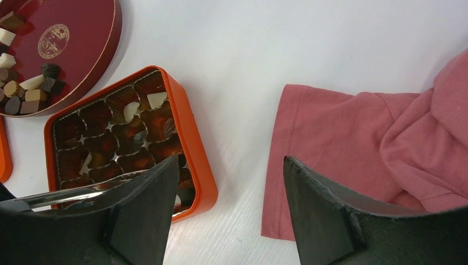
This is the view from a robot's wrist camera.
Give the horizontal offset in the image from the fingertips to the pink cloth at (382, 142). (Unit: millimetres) right: 150
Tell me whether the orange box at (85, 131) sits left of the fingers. Yes.
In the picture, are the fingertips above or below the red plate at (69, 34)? Below.
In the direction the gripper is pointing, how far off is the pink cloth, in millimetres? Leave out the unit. 61
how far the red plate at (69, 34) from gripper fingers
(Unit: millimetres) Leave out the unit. 443
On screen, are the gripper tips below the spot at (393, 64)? Yes.
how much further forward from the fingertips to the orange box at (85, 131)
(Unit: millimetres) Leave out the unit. 123
